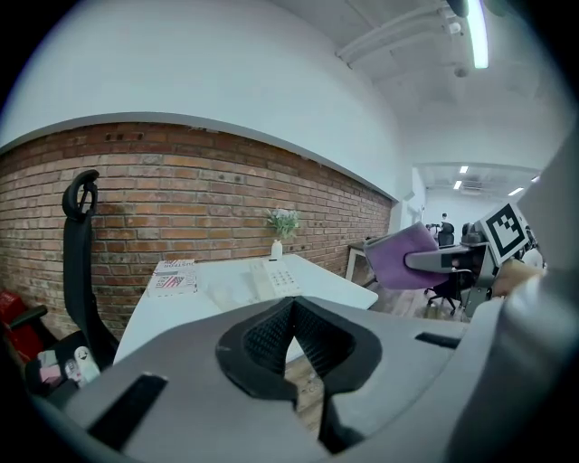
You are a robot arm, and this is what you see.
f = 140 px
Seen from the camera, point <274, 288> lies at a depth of 44.8 cm.
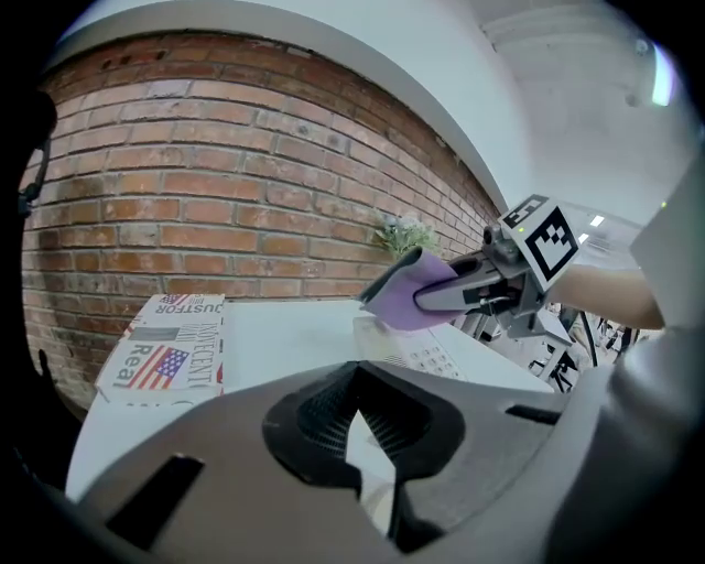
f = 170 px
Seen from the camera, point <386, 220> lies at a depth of 51.6 cm.
